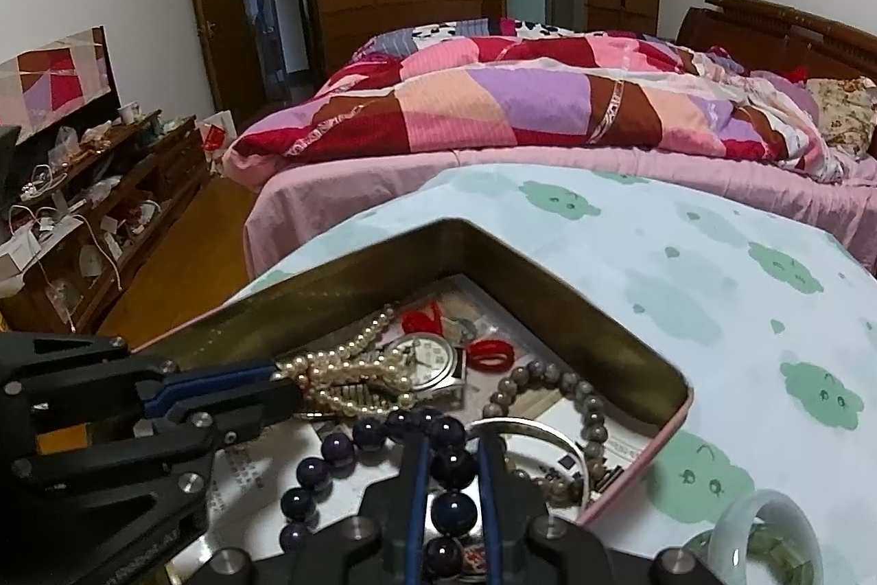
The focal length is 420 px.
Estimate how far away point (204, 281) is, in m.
1.327
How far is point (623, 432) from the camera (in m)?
0.164
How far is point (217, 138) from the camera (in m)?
2.291
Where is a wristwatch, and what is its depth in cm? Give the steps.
Location: (435, 362)
Edge pixels: (411, 375), (461, 348)
Apparent size = √((461 − 411)² + (375 − 348)²) = 57 px
Real size ≈ 2.6 cm
Distance = focal length × real size / apparent size = 420 × 2.6 / 57 = 19.2 cm
